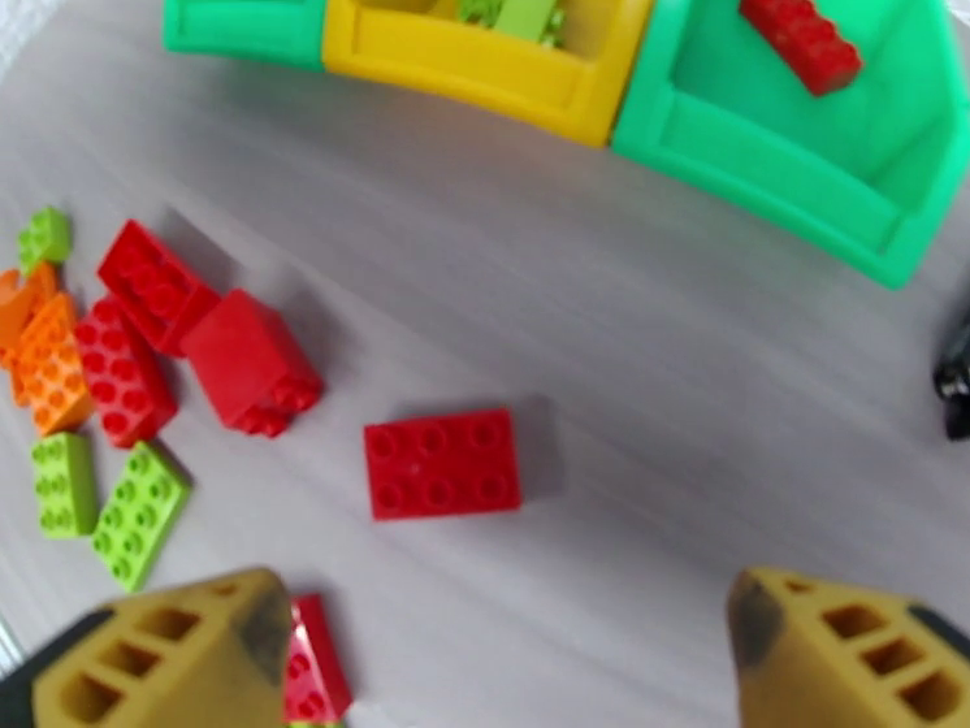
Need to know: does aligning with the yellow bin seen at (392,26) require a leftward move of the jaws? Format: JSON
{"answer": true}
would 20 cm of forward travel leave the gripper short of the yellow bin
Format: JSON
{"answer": false}
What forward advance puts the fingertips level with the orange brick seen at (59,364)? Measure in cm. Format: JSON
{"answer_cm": 10}
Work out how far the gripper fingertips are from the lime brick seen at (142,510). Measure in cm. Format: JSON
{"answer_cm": 18}
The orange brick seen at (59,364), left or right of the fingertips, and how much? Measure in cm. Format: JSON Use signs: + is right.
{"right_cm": -22}
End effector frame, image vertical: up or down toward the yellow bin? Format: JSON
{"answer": "up"}
